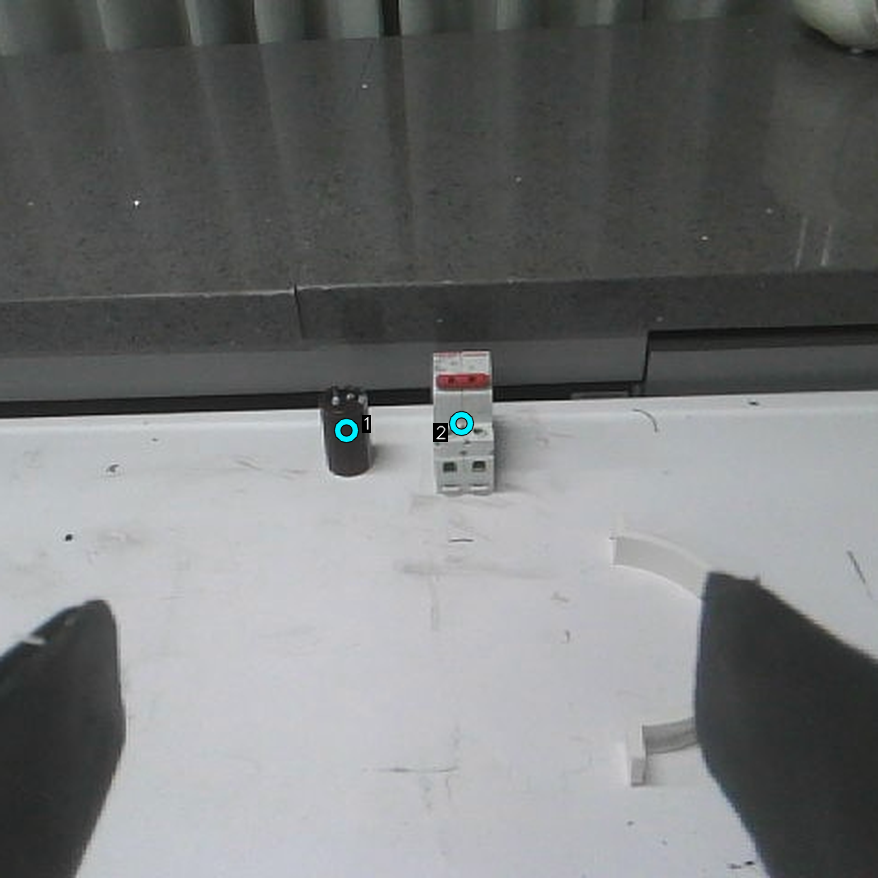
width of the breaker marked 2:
3.4 cm
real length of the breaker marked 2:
8.4 cm
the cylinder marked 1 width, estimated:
2.8 cm
